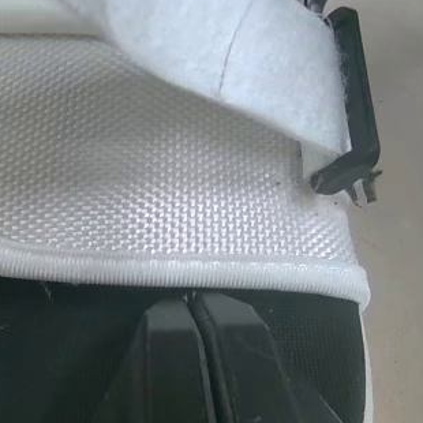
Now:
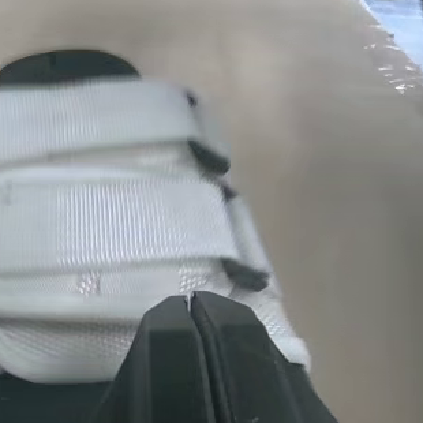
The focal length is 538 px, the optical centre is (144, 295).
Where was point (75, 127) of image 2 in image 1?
out of view
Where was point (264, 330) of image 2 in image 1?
on the gripper
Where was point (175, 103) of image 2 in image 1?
out of view
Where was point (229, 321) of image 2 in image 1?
on the gripper
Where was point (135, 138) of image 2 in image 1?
out of view
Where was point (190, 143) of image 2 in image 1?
out of view
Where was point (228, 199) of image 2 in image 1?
moved
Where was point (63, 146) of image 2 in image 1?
out of view
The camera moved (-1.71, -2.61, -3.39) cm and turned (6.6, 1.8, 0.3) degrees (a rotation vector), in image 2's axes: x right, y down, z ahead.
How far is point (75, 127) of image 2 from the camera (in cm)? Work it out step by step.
In image 1: out of view, so can't triangulate
Depth ≈ 15.4 cm
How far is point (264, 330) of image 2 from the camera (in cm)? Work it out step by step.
In image 1: it moves with the camera, so can't triangulate
Depth ≈ 7.5 cm
